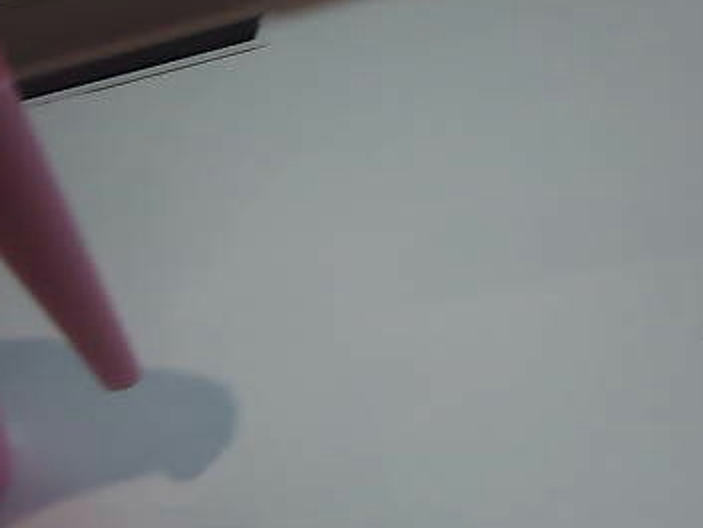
d(the surface at [680, 429], the surface at [395, 74]): 313 millimetres
viewer distance to the surface at [516, 271]: 350 millimetres
the surface at [395, 74] or the surface at [496, 479] farther away: the surface at [395, 74]
distance the surface at [632, 20] to the surface at [269, 84]: 221 millimetres
the surface at [60, 10] → the surface at [496, 479] length: 601 millimetres
the surface at [60, 10] minus the surface at [680, 429] depth: 463 millimetres
the surface at [632, 20] depth from viewpoint: 496 millimetres
